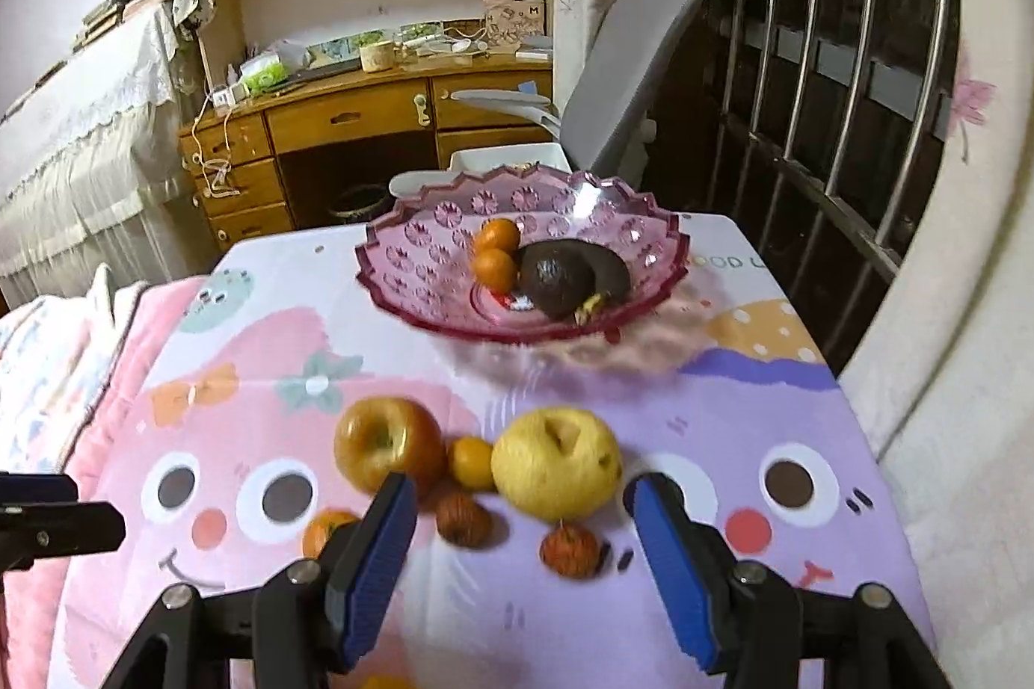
Operator: If this image were mirrored top-to-bottom, would the red-yellow apple then be to the right or left of the dark avocado?
Robot: left
Operator: Turn the image a quarter turn anticlockwise: which of the red-yellow apple or the dark avocado is then nearer the left-hand edge?
Robot: the dark avocado
Operator: Would light from a torch held at the red-yellow apple have to travel left or right across the picture to reach the yellow pear?
Robot: right
Operator: With y measured upward from the image's bottom edge, is the y of the dark avocado less than the y of the red-yellow apple?
Robot: no
